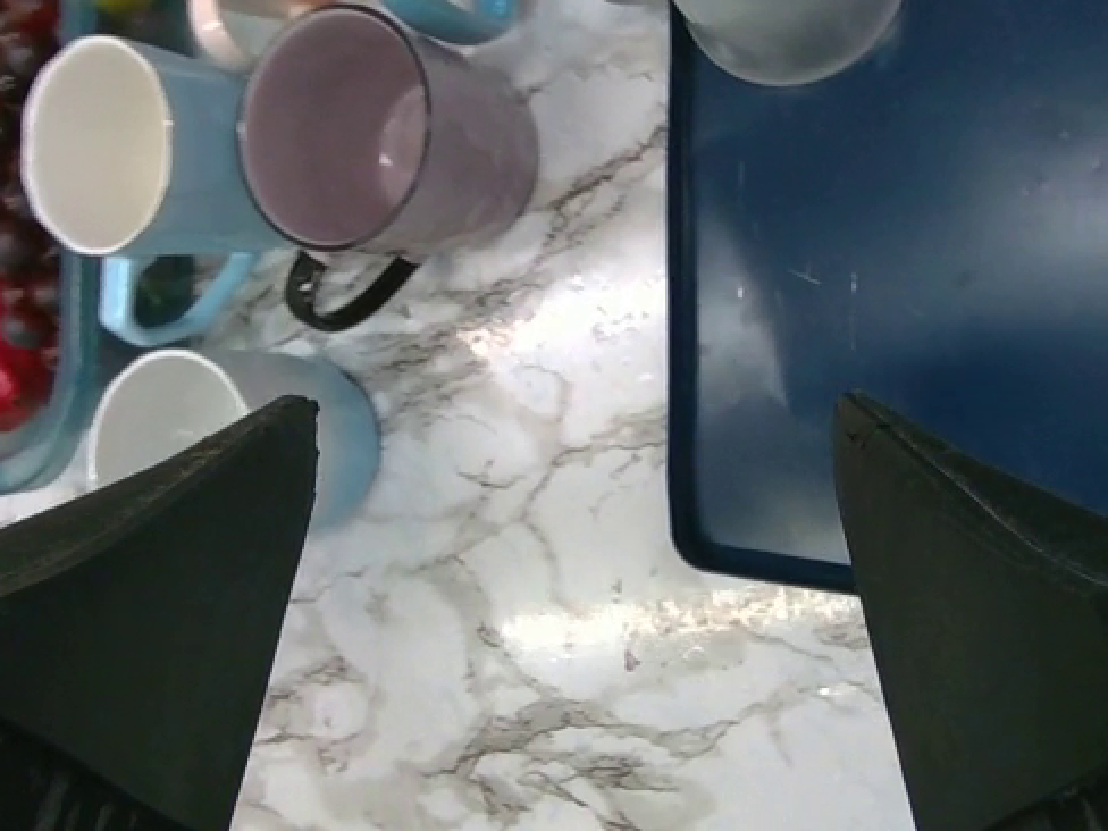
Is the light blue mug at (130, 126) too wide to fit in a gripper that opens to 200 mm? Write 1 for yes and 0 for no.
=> 0
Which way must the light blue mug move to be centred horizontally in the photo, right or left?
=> right
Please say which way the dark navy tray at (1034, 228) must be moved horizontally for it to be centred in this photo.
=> left
